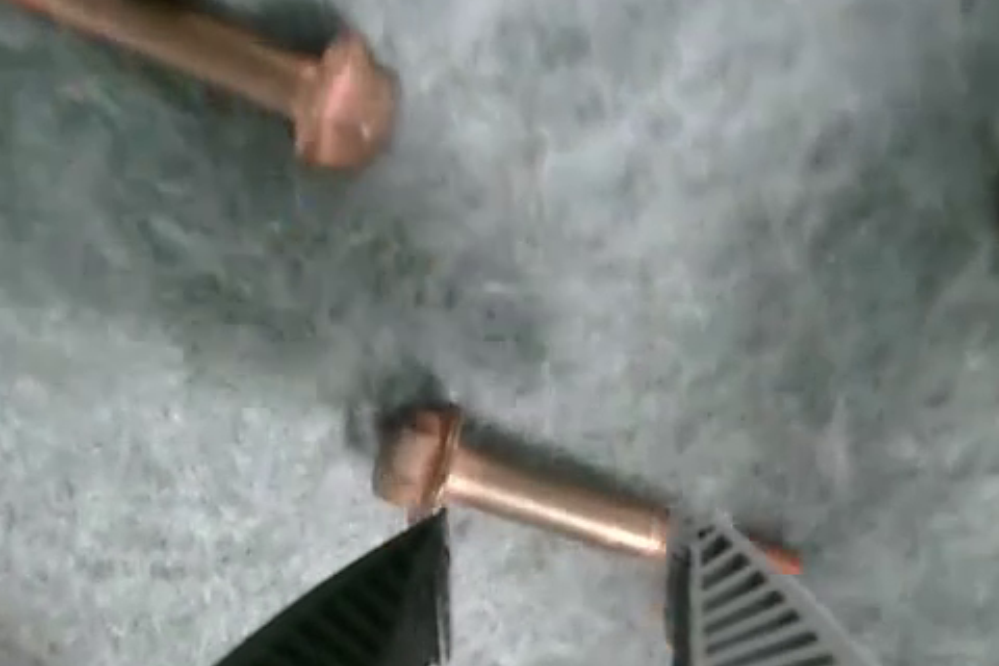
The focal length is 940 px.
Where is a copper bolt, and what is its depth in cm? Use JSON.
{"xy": [429, 469], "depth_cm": 14.9}
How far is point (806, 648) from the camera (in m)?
0.099
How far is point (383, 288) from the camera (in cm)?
14.6
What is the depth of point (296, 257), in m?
0.144
